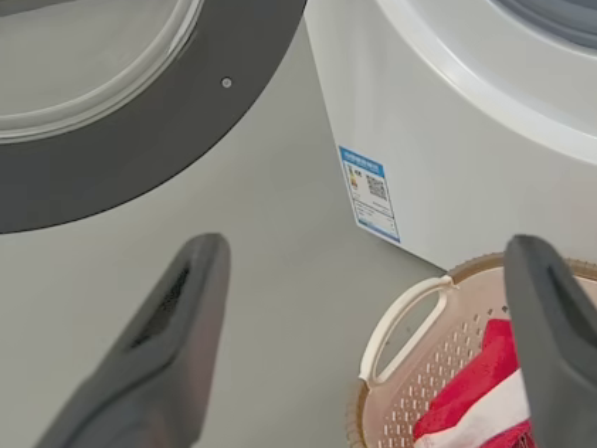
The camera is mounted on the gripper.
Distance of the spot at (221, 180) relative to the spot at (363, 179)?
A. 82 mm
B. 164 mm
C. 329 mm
C
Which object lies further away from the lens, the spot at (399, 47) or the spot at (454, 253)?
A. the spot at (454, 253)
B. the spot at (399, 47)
A
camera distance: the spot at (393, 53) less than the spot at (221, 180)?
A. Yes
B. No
A
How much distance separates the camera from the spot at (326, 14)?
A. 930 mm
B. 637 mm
B
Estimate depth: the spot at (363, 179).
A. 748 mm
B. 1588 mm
A
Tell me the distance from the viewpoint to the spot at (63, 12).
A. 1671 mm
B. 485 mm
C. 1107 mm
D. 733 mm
B
